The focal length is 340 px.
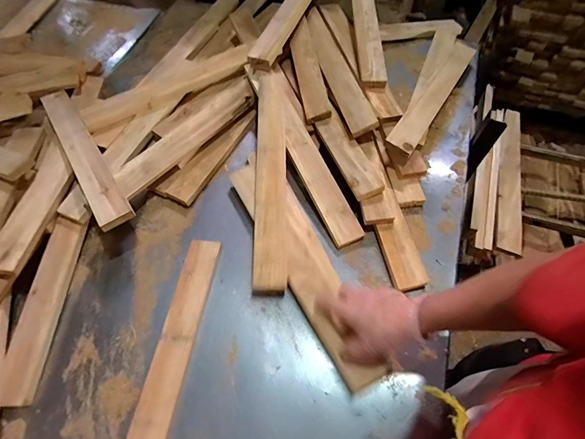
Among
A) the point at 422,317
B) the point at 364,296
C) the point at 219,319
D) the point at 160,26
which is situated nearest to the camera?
the point at 422,317

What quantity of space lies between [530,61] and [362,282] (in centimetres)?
157.0

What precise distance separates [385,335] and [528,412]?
24.0 cm

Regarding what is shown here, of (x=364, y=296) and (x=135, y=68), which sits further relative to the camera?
(x=135, y=68)

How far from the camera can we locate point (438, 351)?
58.8 cm

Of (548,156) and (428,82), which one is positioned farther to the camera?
(548,156)

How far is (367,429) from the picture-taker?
1.729 ft

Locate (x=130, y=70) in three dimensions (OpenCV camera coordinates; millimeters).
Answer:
(-495, -456, 1045)

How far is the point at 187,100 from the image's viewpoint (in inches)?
34.74

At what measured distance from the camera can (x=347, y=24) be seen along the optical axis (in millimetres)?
1006

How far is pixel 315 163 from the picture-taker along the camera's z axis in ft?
2.50

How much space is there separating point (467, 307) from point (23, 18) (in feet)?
5.57

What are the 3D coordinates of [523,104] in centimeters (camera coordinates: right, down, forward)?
(116.2, -57.7, 171.7)

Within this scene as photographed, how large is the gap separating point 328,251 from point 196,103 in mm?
506

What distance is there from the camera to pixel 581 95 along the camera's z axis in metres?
1.57

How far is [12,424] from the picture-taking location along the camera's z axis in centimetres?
55.4

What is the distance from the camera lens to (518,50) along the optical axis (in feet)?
4.91

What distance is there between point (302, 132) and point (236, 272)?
13.93 inches

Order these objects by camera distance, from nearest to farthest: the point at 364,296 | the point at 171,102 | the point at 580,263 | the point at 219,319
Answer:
the point at 580,263 → the point at 364,296 → the point at 219,319 → the point at 171,102

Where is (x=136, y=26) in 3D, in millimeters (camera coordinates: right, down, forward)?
(-527, -652, 1154)

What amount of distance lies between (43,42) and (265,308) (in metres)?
1.30

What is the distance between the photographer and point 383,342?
47.2 centimetres

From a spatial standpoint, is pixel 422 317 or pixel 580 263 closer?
pixel 580 263
